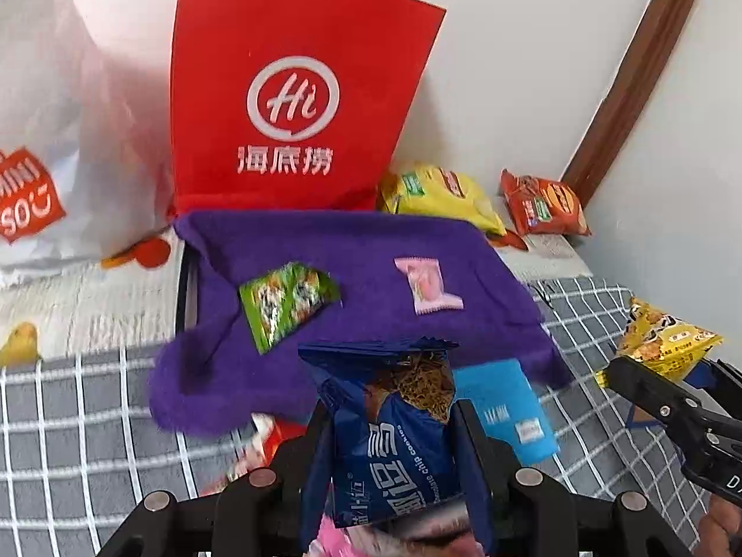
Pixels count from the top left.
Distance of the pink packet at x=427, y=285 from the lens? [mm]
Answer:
356
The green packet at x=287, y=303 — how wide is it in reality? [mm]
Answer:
53
